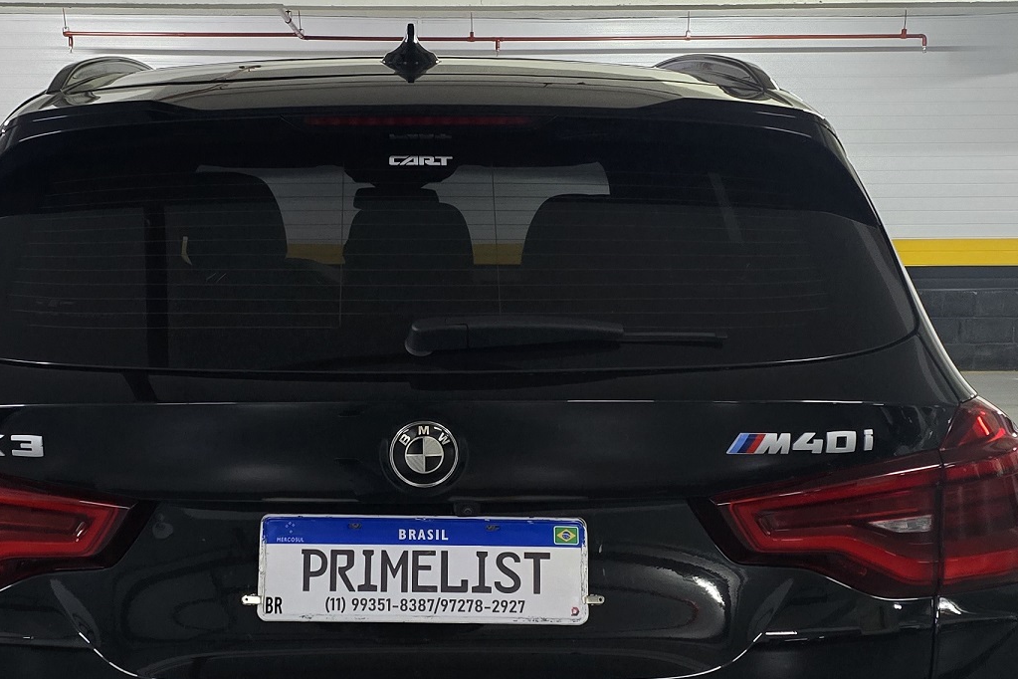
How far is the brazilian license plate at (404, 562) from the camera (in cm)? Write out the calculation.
Edges: (259, 568), (589, 571)
Real size ≈ 40.2 cm
Apparent size = √((589 - 259)² + (571 - 568)²) = 330 px
Focal length ≈ 1590 px
Depth = focal length × real size / apparent size = 1590 × 40.2 / 330 = 193.7 cm
